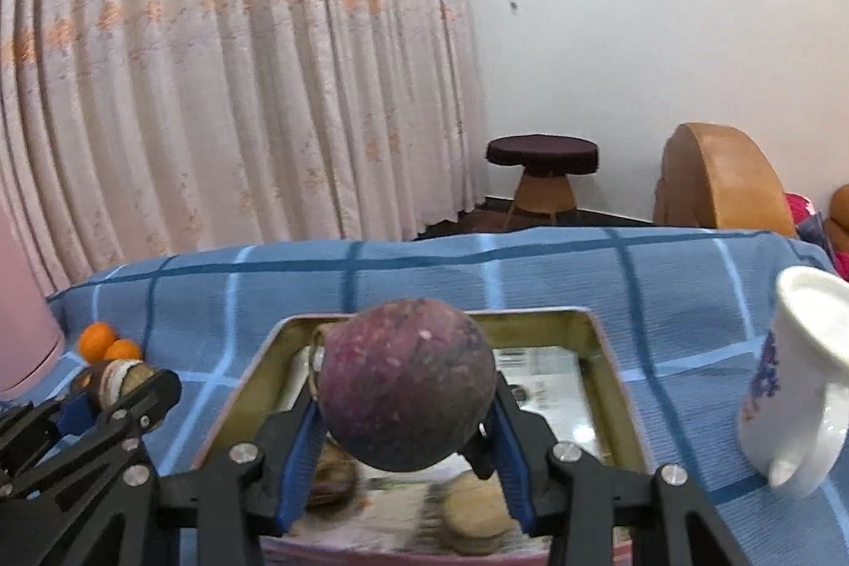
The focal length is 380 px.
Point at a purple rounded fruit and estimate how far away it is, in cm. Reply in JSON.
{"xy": [408, 371], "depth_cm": 8.3}
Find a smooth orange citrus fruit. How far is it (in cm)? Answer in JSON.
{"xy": [98, 338], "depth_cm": 28.6}
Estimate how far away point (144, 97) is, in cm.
81.3
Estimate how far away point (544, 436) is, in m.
0.082
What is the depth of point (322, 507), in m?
0.160
